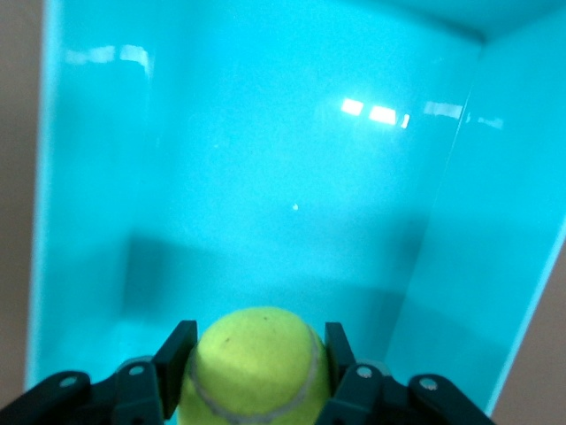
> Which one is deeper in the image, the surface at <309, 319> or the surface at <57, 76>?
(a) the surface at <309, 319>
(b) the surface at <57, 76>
a
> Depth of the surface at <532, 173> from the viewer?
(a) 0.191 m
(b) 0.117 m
a
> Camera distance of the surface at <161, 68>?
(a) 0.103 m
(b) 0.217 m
b
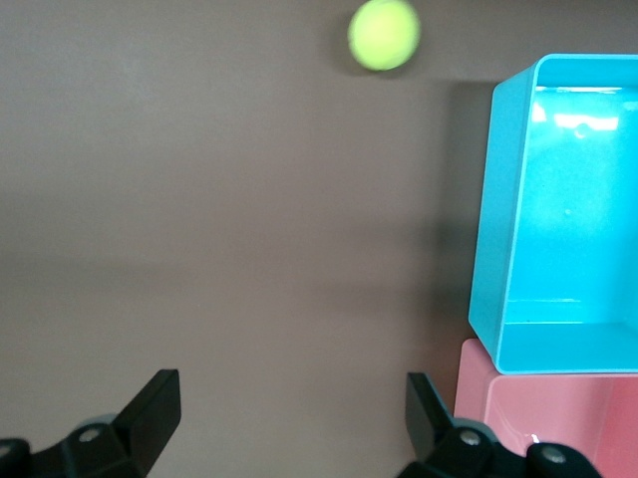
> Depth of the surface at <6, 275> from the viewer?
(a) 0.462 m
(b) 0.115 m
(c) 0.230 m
a
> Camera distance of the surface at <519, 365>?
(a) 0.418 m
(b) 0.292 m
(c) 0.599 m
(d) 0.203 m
a
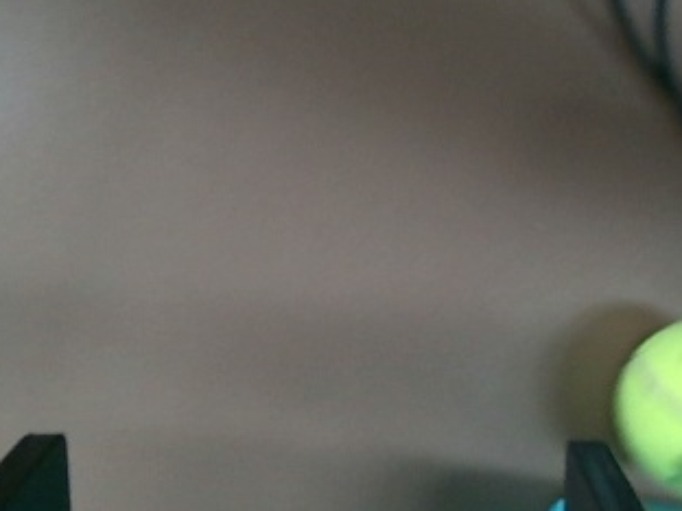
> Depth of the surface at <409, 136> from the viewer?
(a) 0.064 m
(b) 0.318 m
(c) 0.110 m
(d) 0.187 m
b
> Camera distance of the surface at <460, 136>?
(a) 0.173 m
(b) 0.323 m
b
